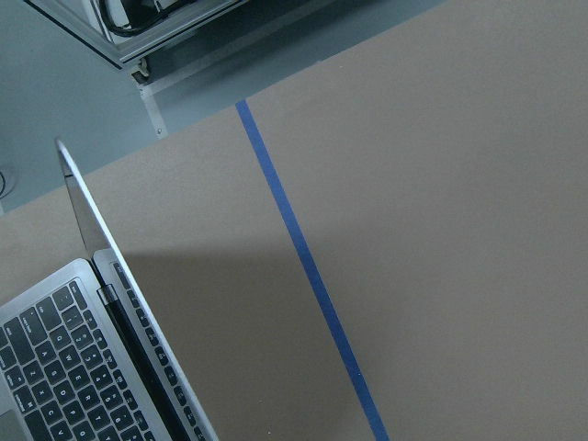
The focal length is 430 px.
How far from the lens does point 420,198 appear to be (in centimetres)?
34.0

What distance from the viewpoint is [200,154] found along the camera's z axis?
0.373m

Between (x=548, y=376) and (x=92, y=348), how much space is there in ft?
1.192

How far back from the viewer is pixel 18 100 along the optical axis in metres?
1.356

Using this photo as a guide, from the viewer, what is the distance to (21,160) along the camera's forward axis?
1.345m

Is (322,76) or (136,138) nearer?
(322,76)

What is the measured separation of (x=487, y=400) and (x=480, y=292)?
81 mm

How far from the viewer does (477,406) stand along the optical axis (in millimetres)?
323

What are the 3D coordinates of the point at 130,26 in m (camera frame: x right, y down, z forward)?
(-0.463, -0.554, 1.201)

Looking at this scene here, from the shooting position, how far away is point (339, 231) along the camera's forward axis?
1.146 feet

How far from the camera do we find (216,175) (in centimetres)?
36.9

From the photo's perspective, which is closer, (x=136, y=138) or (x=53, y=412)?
(x=53, y=412)

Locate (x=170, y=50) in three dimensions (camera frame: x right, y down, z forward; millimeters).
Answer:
(-370, -513, 1275)

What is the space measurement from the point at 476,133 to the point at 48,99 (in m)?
1.397

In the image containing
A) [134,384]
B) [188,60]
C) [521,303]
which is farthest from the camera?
[188,60]

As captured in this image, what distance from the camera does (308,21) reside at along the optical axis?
119.6 cm

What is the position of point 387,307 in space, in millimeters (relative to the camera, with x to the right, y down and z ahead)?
(74, 68, 339)

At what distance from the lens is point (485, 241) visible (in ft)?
1.082

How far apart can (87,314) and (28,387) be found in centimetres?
8.5

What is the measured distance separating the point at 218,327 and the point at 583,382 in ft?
0.930

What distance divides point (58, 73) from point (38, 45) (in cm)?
12.2

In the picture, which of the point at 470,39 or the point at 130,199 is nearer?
the point at 470,39

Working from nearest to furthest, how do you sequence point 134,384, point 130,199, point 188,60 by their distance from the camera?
point 134,384 < point 130,199 < point 188,60
